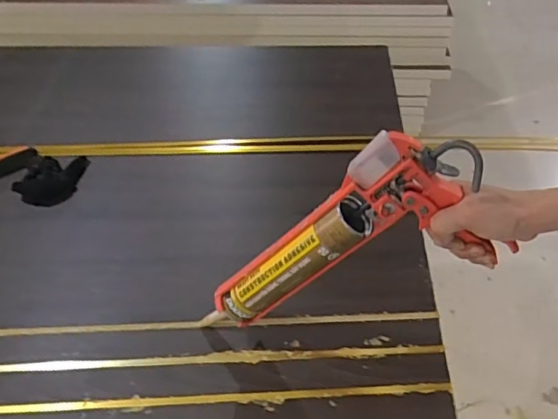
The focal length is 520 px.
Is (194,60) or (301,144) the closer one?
(301,144)

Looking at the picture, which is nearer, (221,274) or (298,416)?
(298,416)

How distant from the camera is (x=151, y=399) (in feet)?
2.08

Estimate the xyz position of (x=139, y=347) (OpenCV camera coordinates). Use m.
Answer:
(-0.166, 0.171, 0.685)

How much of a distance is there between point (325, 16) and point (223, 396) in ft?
5.55

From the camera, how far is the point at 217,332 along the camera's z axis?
681 mm

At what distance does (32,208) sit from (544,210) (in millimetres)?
749

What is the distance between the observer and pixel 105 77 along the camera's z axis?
113.1cm

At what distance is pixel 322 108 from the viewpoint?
3.338 ft

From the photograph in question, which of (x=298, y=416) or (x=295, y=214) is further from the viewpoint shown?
(x=295, y=214)

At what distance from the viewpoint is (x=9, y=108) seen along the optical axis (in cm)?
108.0

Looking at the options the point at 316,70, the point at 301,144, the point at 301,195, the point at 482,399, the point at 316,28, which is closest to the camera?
the point at 301,195

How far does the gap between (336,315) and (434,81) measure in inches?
67.63

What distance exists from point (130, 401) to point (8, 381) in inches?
6.00

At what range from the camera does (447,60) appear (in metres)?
2.09

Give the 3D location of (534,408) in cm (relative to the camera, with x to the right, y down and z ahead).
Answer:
(73.1, 56.9, 138.6)

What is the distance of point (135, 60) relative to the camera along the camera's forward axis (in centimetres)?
115.3

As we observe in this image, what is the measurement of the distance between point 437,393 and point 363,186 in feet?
0.90

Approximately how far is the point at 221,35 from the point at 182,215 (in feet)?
4.54

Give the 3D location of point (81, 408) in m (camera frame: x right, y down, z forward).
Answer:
(-0.216, 0.225, 0.636)

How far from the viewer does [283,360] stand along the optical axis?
649mm

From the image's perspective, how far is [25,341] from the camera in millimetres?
712

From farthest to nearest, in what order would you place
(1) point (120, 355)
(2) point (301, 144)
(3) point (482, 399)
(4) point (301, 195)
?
(3) point (482, 399), (2) point (301, 144), (4) point (301, 195), (1) point (120, 355)
